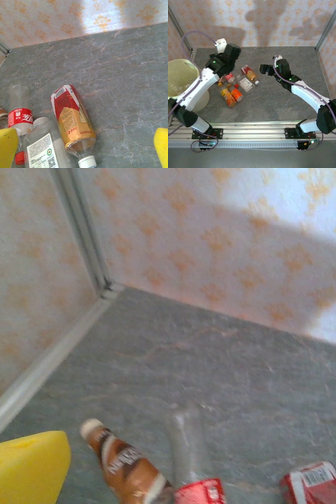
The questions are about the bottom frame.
What's the left-right and up-down distance between where the gripper is pointing and the small brown bottle at pixel 122,465 (cm)? 10.1 centimeters left and 22.7 centimeters down, roughly.
How far must the end effector move forward until its tips are level with the small brown bottle at pixel 122,465 (cm)? 17.1 centimeters or so.
